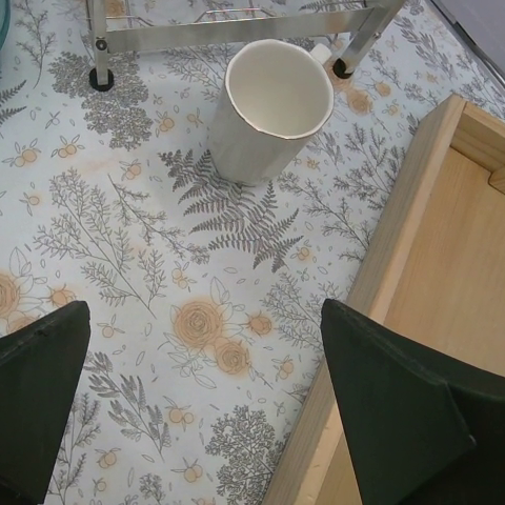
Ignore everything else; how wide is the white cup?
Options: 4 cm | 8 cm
8 cm
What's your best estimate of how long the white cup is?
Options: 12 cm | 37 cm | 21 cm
12 cm
